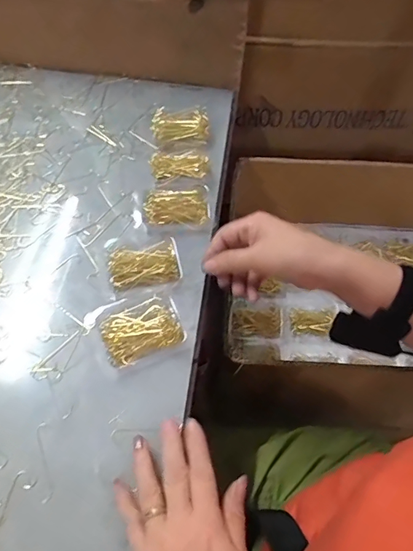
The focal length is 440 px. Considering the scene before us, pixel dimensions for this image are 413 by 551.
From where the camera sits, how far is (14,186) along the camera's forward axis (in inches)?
21.41

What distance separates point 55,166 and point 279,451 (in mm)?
458

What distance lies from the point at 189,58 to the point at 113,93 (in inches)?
4.76

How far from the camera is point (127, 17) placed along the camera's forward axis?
1.934 feet

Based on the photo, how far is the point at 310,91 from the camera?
0.89 meters

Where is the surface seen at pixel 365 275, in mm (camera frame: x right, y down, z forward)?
(148, 0, 409)

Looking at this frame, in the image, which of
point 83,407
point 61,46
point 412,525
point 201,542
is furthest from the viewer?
point 61,46

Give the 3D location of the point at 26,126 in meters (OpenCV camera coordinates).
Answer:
(-0.246, -0.202, 0.600)

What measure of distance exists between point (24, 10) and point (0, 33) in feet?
0.25

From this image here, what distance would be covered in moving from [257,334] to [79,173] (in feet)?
1.15

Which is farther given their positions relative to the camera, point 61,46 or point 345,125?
point 345,125

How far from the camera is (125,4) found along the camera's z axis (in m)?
0.57

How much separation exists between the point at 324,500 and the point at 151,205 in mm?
361

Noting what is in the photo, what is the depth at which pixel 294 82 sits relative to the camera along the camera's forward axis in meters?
0.87

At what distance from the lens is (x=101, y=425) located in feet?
1.30

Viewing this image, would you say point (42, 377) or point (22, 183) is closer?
point (42, 377)

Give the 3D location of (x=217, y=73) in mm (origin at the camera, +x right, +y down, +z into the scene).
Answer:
(16, -294, 642)

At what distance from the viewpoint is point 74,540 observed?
1.163 ft

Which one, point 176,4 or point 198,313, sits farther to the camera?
point 176,4

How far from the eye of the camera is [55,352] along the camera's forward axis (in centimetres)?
42.9

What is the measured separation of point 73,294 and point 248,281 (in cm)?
18.4

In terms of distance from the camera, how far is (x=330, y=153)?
801 mm

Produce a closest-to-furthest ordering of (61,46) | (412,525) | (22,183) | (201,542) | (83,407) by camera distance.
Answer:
(412,525)
(201,542)
(83,407)
(22,183)
(61,46)
